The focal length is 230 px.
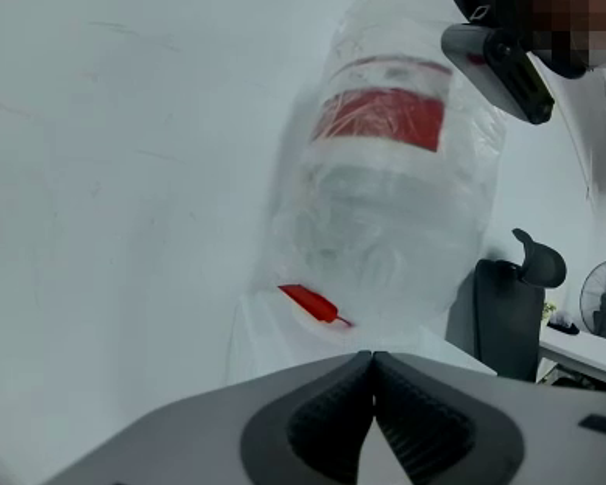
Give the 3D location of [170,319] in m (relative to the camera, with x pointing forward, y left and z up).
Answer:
(0.352, 0.209, -0.116)

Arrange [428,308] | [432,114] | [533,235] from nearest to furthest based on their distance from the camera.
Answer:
[432,114] < [428,308] < [533,235]

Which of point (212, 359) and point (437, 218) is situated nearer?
point (437, 218)

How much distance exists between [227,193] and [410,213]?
0.273m

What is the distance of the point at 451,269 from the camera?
0.643ft

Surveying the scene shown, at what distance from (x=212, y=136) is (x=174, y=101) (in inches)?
3.07

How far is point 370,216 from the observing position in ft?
0.612

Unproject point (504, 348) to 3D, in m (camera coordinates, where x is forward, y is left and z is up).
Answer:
(0.520, -0.608, -0.352)

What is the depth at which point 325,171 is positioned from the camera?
208 millimetres

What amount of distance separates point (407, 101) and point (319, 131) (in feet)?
0.316

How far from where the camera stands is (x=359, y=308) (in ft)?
0.698

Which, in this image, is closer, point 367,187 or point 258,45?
point 367,187

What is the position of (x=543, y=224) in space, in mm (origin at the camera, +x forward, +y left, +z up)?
(768, -1169, 89)

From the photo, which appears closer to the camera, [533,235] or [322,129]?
[322,129]

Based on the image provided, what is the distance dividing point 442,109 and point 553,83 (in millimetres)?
1703

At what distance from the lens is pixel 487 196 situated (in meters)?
0.193

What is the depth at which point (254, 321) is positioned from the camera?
11.03 inches

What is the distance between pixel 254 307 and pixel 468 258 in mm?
273

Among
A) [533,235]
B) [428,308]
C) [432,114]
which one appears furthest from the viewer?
[533,235]

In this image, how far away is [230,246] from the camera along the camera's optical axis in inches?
14.48

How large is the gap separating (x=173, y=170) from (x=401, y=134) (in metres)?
0.311

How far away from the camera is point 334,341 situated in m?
0.236

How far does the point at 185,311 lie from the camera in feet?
1.174
